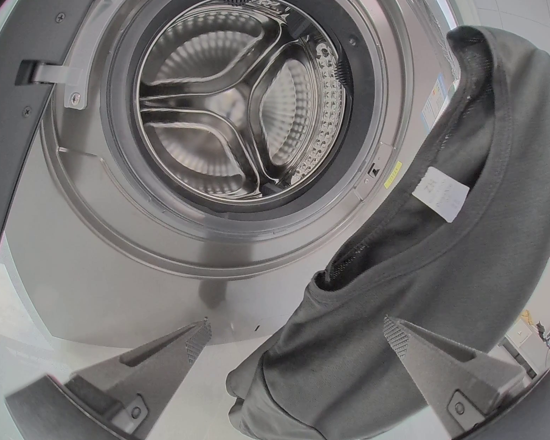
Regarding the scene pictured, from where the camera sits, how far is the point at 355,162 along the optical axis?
0.809 feet

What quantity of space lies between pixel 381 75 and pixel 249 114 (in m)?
0.31

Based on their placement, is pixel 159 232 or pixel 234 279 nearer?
pixel 159 232

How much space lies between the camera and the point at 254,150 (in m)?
0.47

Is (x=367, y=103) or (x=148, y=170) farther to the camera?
(x=367, y=103)

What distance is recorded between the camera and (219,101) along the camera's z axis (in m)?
0.37

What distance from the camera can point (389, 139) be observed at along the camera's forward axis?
0.25 metres

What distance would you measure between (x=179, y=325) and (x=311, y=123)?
0.56 m

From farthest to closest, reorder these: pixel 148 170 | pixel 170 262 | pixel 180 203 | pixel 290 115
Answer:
1. pixel 290 115
2. pixel 170 262
3. pixel 180 203
4. pixel 148 170

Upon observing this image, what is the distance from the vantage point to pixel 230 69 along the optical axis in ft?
1.11

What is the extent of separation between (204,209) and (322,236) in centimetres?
19.8

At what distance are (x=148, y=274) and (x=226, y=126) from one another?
0.36m

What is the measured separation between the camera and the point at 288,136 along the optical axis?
50.9cm

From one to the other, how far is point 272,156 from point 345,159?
301 mm

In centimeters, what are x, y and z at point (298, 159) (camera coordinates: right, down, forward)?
(6.8, -18.0, 52.9)

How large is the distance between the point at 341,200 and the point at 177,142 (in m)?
0.39

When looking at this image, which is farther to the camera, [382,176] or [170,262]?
[382,176]

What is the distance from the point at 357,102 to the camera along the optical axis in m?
0.23

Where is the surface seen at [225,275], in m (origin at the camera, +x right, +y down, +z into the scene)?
(-0.072, 0.079, 0.256)

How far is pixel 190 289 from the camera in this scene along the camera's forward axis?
0.797ft

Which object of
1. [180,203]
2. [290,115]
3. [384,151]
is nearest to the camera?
[180,203]

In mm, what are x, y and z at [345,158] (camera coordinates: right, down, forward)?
(107, -96, 264)

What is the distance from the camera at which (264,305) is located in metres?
0.33
